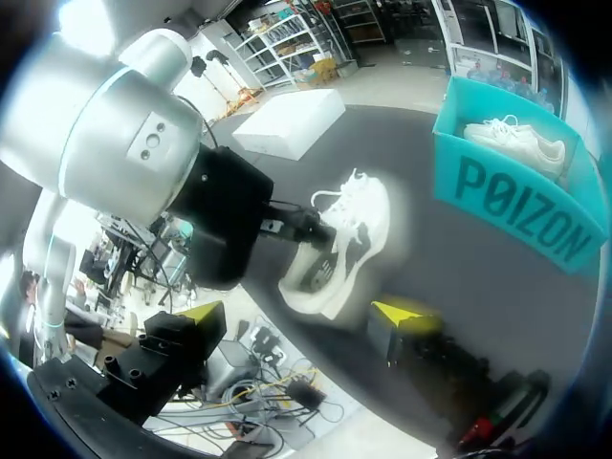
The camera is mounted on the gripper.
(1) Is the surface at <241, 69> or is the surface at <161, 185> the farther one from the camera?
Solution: The surface at <241, 69>.
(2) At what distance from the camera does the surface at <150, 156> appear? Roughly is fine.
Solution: Approximately 8 cm.
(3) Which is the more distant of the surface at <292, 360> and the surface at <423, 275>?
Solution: The surface at <292, 360>.
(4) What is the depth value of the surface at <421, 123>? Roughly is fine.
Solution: Approximately 44 cm.
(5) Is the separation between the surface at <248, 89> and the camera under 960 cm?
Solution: Yes.
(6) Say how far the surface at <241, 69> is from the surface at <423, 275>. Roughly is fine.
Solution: Approximately 537 cm.
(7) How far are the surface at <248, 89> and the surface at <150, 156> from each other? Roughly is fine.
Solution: Approximately 530 cm.
